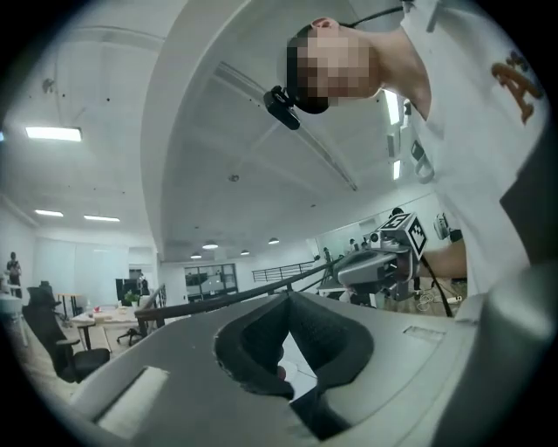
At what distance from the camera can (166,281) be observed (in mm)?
5052

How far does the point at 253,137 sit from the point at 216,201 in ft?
7.304

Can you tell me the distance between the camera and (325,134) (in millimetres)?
2347

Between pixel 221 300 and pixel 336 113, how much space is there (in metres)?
3.280

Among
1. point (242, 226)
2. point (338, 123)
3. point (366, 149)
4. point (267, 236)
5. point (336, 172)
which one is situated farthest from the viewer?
point (267, 236)

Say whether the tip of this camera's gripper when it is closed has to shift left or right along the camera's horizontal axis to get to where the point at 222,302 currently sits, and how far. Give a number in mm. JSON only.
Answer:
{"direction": "left", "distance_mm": 538}

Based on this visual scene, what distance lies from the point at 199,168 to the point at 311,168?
2.804 m

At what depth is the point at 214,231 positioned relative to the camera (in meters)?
5.183

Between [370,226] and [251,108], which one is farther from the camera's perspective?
[370,226]

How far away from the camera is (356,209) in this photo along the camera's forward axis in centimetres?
502.6

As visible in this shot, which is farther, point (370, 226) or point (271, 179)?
point (370, 226)

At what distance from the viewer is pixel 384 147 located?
2.835 m

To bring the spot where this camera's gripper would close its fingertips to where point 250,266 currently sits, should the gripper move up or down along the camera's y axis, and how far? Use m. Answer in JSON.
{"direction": "down", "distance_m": 2.466}

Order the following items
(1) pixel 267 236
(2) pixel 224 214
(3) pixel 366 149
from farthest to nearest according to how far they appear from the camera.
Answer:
(1) pixel 267 236, (2) pixel 224 214, (3) pixel 366 149

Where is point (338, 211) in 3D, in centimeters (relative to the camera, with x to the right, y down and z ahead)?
(254.7, -46.0, 543.4)

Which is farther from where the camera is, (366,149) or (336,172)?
(336,172)

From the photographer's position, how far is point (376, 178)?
4.364 metres

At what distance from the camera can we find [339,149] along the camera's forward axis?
2.832 metres

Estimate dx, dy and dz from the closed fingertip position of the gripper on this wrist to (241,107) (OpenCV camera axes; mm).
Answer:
(-622, -1859, 1535)

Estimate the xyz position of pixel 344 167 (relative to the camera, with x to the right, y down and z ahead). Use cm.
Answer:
(190.0, -162.0, 347.9)

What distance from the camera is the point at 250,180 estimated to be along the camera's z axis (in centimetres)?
329.6

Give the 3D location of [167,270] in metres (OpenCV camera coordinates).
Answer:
(-5.725, 2.448, 5.305)

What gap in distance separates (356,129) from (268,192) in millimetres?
2852

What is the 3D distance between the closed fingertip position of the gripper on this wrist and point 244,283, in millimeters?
7766

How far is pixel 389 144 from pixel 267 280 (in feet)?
23.514

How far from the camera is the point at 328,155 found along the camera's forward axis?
2922 millimetres

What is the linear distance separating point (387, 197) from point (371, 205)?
2.294ft
